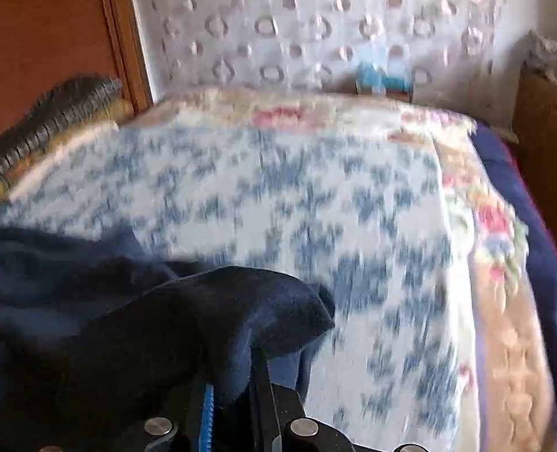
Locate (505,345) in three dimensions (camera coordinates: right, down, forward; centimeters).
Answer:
(38.0, 17.8, 47.7)

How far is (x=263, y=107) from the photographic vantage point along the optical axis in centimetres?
139.6

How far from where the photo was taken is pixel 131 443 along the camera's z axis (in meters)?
0.059

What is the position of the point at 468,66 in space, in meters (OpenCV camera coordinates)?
(1.119, -0.949, 1.706)

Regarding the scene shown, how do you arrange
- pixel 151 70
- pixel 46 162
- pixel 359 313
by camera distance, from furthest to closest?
pixel 151 70
pixel 46 162
pixel 359 313

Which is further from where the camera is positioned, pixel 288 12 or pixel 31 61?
pixel 288 12

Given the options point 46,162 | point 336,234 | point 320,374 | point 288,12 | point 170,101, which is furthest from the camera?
point 288,12

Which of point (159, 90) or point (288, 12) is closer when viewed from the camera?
point (288, 12)

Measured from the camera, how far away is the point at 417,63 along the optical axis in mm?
1810

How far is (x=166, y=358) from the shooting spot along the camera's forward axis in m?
0.111

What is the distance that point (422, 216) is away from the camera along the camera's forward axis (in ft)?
0.994

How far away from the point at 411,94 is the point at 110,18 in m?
1.516

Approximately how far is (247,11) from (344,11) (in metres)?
0.564

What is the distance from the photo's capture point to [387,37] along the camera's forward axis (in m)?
1.788

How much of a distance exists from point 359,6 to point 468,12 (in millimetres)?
633

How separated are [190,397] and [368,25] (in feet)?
7.059

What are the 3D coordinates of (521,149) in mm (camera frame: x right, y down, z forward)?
(1420, -485, 1689)

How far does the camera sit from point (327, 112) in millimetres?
1347

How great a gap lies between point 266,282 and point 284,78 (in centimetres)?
216.1

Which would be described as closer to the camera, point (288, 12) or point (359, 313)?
point (359, 313)

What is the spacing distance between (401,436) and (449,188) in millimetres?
842

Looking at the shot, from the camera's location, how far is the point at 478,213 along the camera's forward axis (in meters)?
0.777

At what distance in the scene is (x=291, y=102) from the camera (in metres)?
1.445
